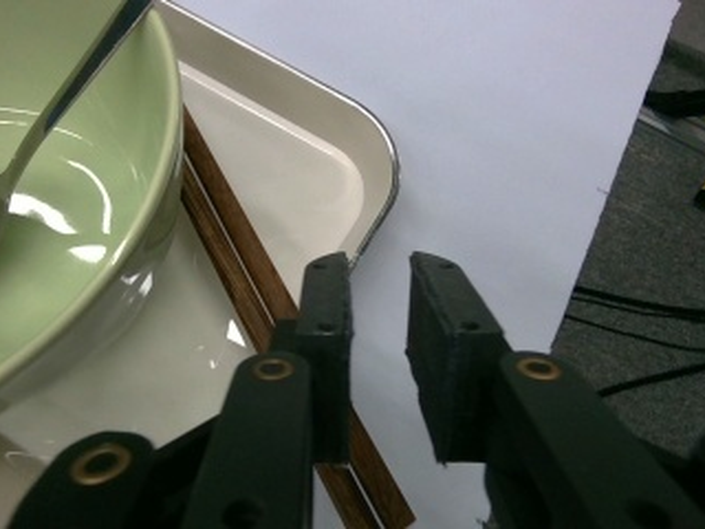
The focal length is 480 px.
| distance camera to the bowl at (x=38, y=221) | 13.7 cm. |
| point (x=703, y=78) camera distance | 109.8 cm. |
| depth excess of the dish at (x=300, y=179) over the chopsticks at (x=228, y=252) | 4.3 cm. |
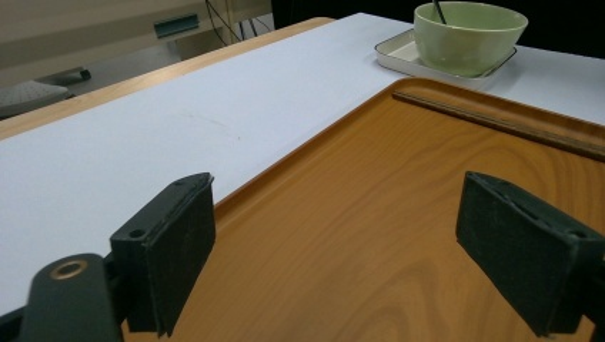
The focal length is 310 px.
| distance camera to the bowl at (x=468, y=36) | 31.9 cm. |
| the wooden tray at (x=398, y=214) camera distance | 21.1 cm. |
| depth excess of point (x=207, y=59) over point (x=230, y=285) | 32.3 cm. |
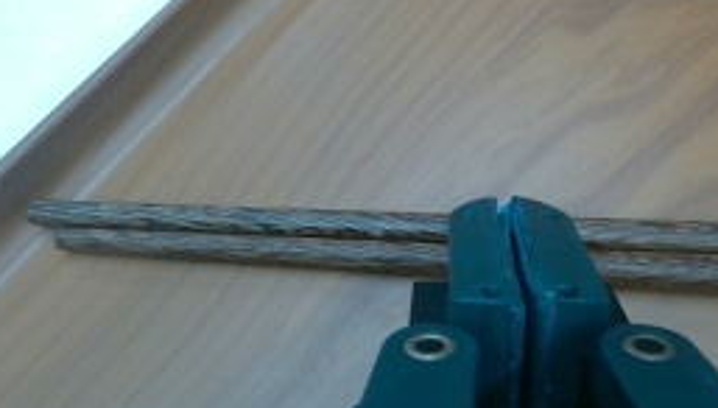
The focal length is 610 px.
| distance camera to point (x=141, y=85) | 14.2 cm. |
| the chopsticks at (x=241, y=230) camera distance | 12.5 cm. |
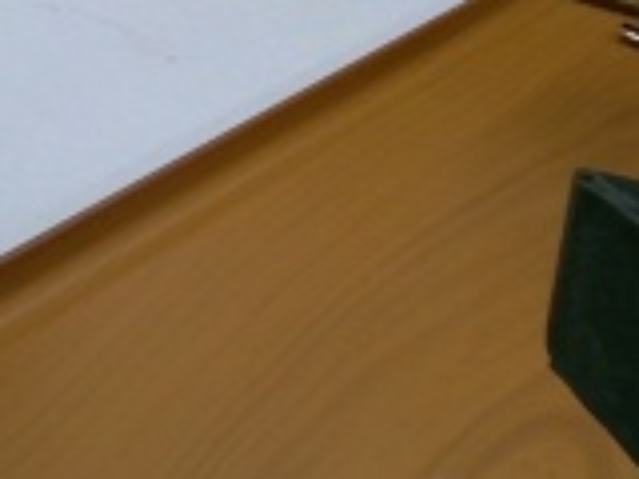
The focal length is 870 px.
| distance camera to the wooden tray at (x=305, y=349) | 22.2 cm. |
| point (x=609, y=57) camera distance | 35.6 cm. |
